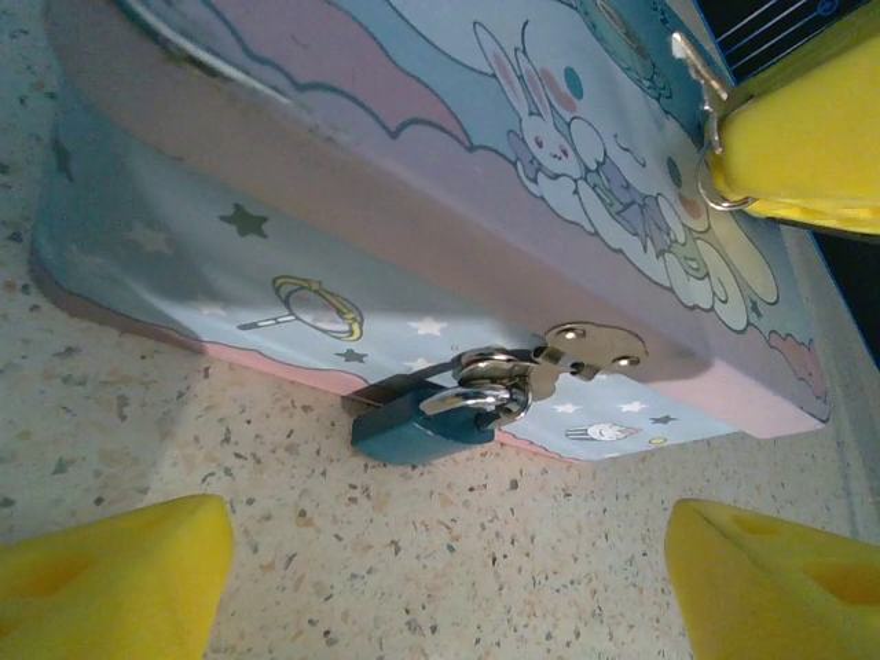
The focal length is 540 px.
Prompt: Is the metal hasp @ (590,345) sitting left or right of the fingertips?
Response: right

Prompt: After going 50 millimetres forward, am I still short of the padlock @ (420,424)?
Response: no

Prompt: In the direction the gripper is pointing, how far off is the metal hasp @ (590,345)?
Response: 13 millimetres

